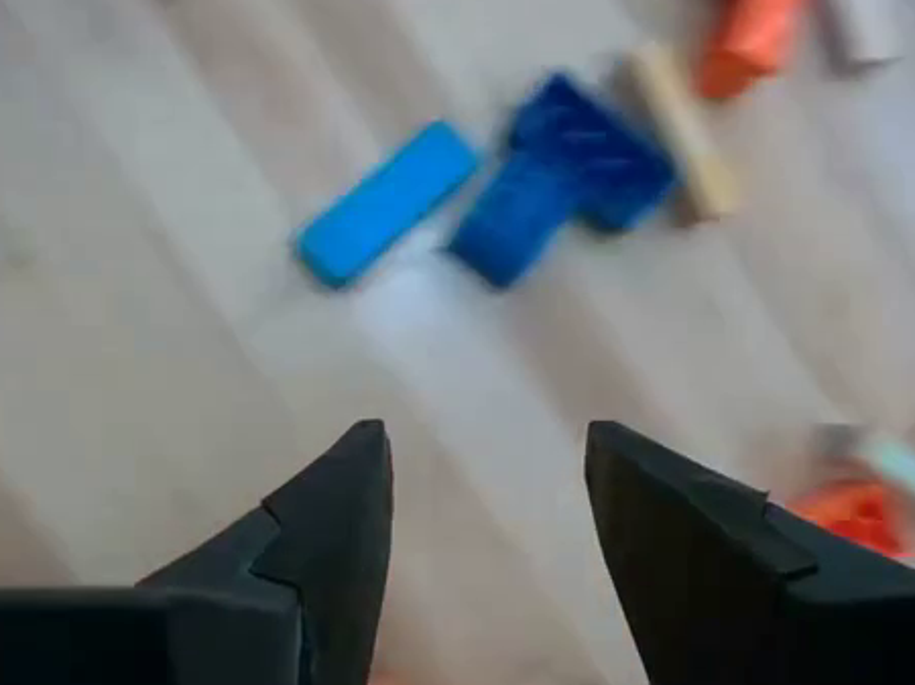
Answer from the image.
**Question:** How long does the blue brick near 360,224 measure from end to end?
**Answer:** 7.8 cm

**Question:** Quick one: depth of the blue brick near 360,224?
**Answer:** 24.9 cm

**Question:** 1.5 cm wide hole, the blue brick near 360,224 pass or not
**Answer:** No

